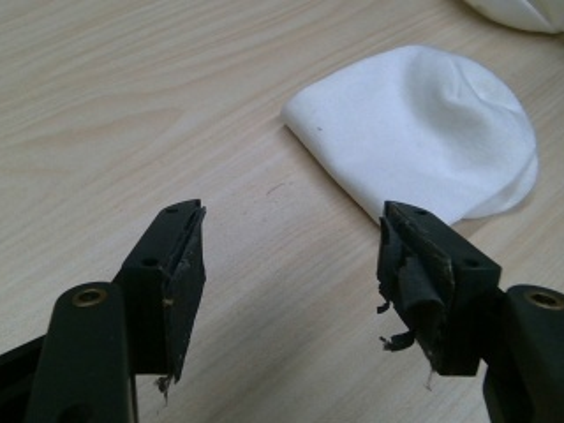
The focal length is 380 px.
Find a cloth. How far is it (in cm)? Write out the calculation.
Pixel: (413, 126)
Edge pixels: (358, 61), (491, 214)
Apparent size = √((491 - 358)² + (214 - 61)²) = 203 px
Actual size ≈ 8.6 cm
Distance from the camera = focal length · actual size / apparent size = 380 · 8.6 / 203 = 16.1 cm
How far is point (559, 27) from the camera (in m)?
0.213
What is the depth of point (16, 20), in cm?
20.0
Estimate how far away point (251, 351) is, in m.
0.123
